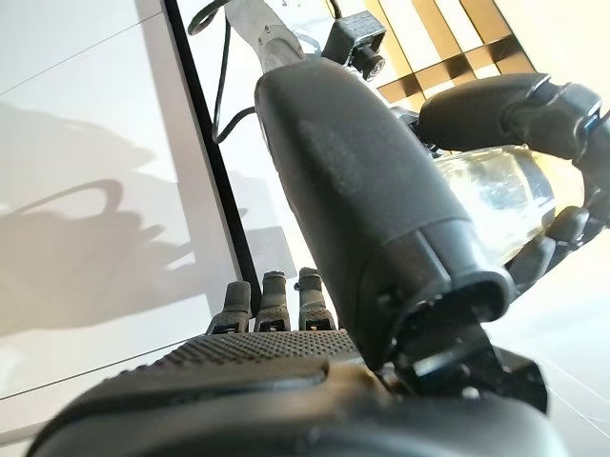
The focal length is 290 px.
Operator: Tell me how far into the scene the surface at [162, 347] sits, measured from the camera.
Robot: 34.4 centimetres
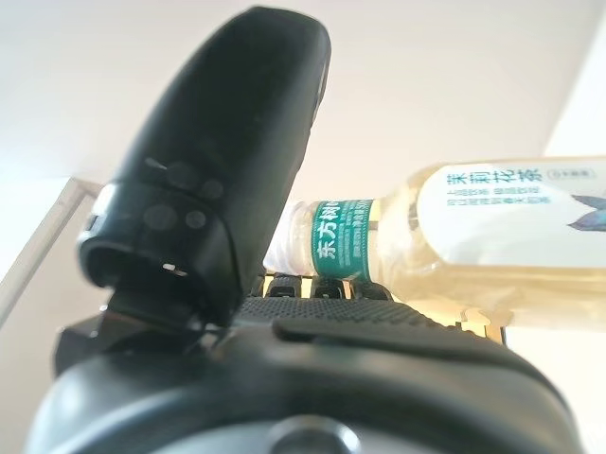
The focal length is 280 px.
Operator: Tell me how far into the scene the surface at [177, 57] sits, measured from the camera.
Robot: 28.8 centimetres
